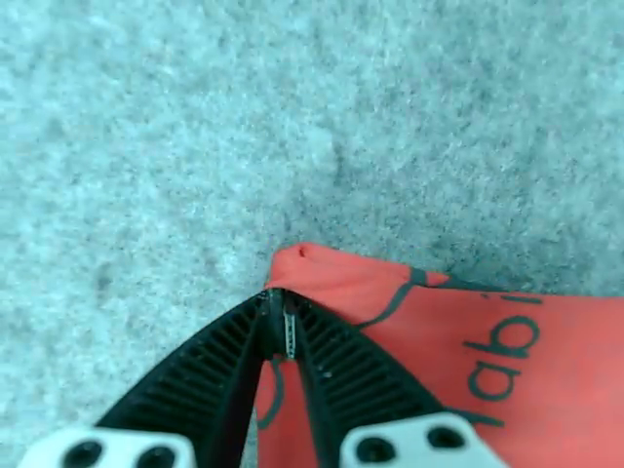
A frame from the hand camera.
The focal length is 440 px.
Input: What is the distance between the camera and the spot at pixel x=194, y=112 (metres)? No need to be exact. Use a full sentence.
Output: The spot at pixel x=194, y=112 has a depth from the camera of 0.11 m.
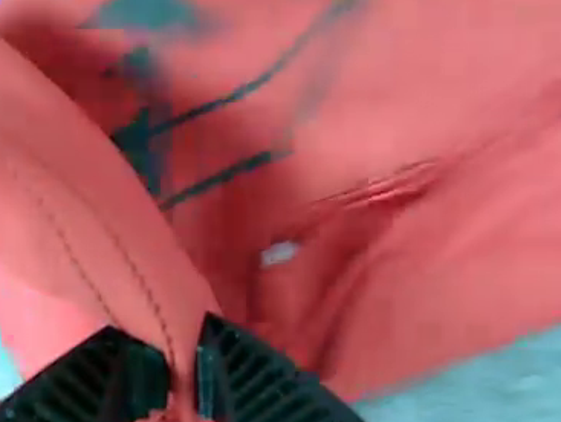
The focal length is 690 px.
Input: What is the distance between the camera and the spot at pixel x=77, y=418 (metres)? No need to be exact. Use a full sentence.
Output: The spot at pixel x=77, y=418 has a depth from the camera of 0.09 m.
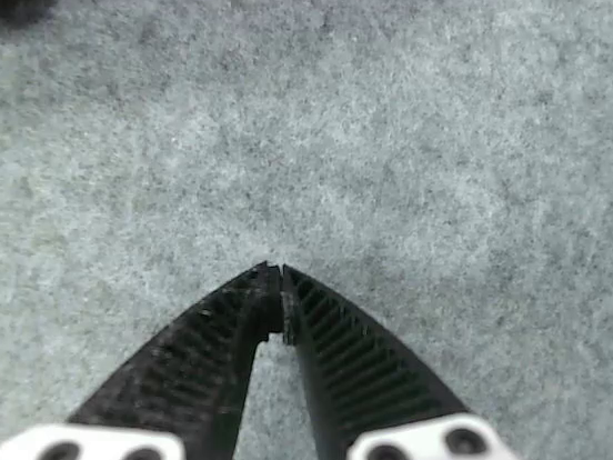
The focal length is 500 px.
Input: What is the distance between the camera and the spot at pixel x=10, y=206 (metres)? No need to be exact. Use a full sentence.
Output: The spot at pixel x=10, y=206 has a depth from the camera of 0.14 m.
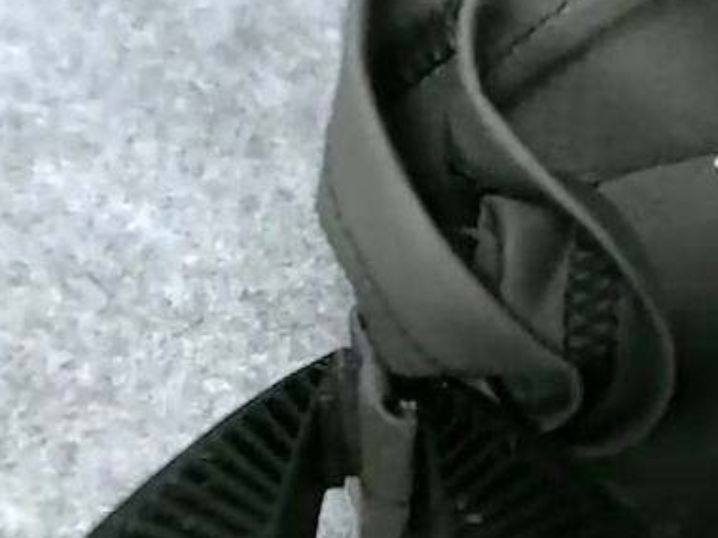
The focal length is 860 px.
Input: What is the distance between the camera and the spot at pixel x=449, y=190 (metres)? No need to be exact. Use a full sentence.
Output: The spot at pixel x=449, y=190 has a depth from the camera of 0.11 m.
